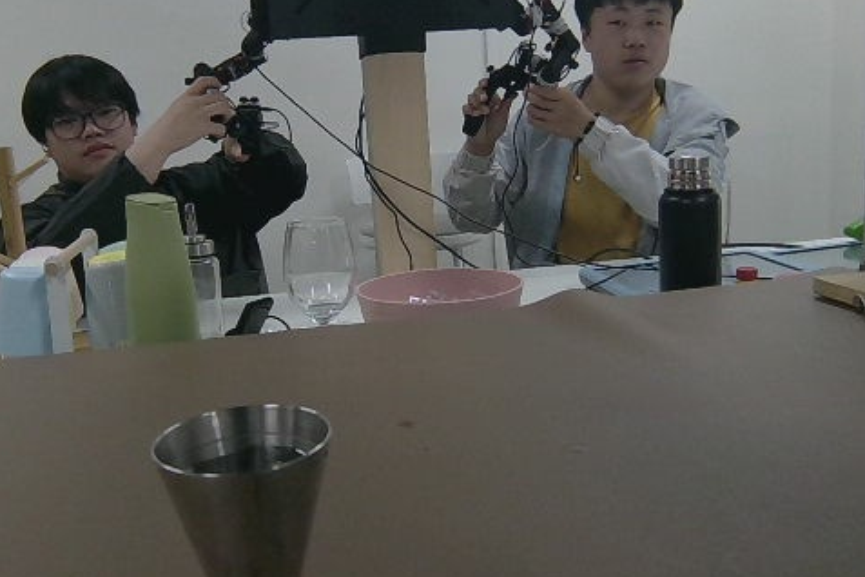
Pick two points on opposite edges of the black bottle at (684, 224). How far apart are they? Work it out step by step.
Physical size ~ 6.9 cm
Edges: (659, 224), (720, 224)
Size in pixels = 720 - 659 = 61 px
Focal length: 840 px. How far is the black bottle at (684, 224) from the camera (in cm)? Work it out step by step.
Distance from the camera = focal length * physical size / size in pixels = 840 * 6.9 / 61 = 95.0 cm
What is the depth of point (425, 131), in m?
1.406
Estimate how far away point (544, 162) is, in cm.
179.9
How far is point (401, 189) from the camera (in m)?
1.399
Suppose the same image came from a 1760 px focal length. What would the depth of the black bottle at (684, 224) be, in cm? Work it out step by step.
Distance from the camera = focal length * physical size / size in pixels = 1760 * 6.9 / 61 = 199.1 cm
